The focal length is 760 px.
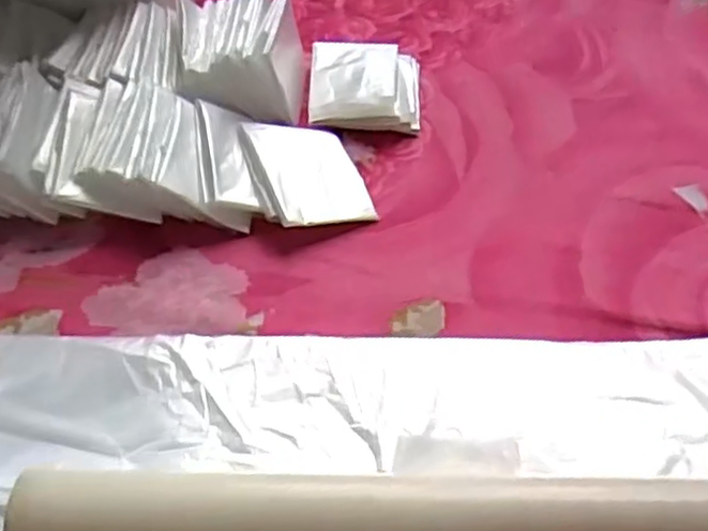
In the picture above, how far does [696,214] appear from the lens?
1.586ft

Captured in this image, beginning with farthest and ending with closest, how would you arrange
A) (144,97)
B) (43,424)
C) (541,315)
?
(144,97) > (541,315) > (43,424)

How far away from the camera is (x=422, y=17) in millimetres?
625

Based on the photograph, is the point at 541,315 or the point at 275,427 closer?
the point at 275,427

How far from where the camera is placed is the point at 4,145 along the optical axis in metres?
0.428

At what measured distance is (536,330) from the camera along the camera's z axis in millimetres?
421

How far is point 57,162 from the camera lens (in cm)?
43.5

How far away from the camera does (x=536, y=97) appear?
0.566 meters

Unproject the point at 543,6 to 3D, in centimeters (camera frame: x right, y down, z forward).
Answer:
(16.3, -22.2, 65.2)

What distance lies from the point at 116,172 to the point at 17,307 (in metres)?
0.091

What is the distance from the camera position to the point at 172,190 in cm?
43.1

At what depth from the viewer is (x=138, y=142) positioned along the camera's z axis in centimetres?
44.6

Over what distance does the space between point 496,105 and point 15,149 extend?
32.5cm

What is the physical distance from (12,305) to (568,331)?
302mm

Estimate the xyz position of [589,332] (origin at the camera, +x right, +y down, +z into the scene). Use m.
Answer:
(0.130, 0.037, 0.419)

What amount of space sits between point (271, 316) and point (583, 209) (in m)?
0.216

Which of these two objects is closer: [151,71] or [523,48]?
[151,71]

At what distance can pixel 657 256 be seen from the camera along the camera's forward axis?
0.459 meters

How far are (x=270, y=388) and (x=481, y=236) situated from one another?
17.2cm

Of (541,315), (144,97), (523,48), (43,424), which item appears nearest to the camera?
(43,424)

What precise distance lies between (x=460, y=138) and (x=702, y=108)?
188mm

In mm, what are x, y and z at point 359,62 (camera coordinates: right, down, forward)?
(4, -145, 541)

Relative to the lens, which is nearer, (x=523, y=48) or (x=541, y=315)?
(x=541, y=315)
